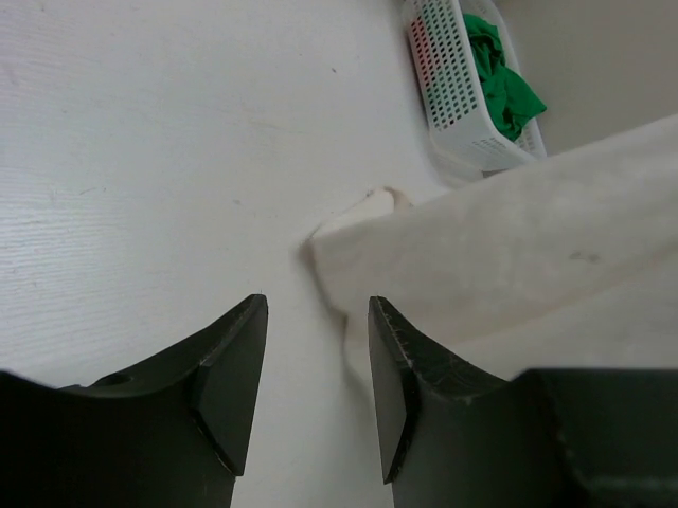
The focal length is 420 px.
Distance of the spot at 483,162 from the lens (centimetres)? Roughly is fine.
70cm

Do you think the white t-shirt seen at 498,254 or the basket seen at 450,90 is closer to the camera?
the white t-shirt

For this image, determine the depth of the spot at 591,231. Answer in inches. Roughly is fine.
10in

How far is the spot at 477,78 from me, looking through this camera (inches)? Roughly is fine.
22in

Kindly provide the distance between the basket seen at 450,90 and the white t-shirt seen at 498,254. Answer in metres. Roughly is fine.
0.40m

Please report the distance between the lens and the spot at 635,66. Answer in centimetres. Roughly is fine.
66cm

